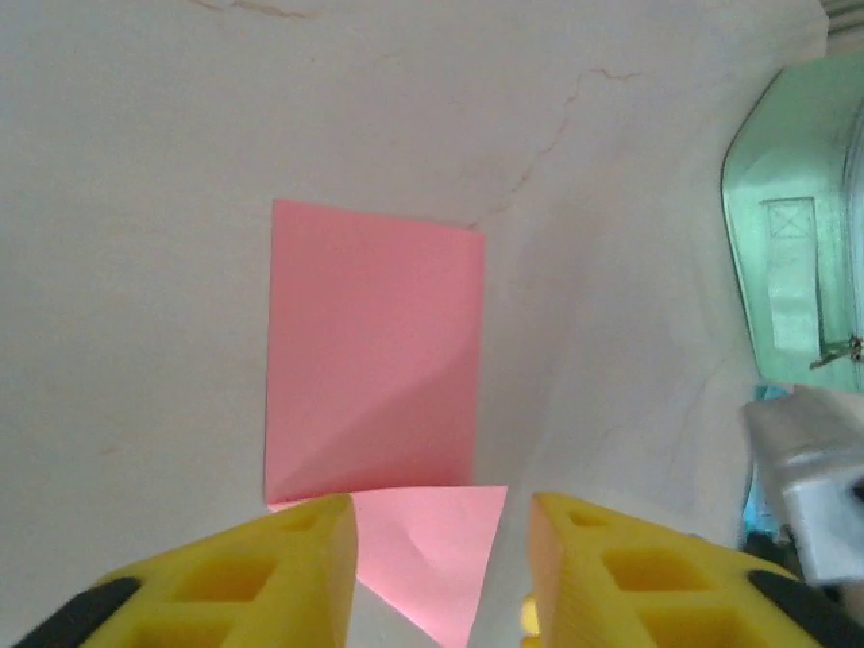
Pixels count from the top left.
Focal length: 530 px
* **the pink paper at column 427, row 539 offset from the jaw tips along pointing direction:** 10 cm.
